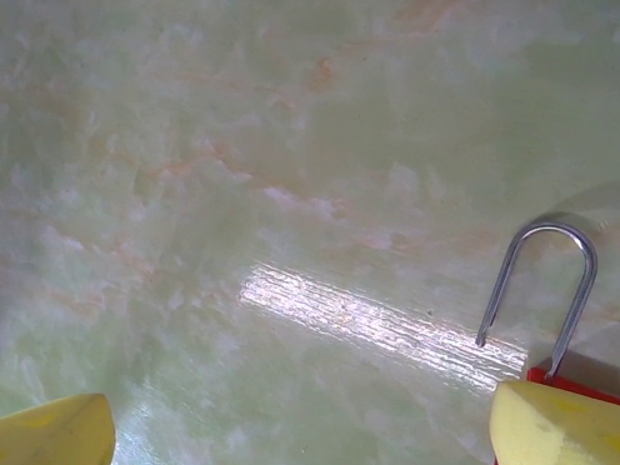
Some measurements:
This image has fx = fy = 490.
I want to know how far pixel 380,195 is from the camera. Use centimeters. Tell me briefly.
Answer:
20.6 centimetres or so.
I want to know how far pixel 75,453 is from the camera. Use centimeters. Tell me briefly.
Answer:
8.0 centimetres or so.
I want to know how far pixel 73,385 is from the camera. Use centimeters. Tell me briefly.
Answer:
33.3 centimetres or so.
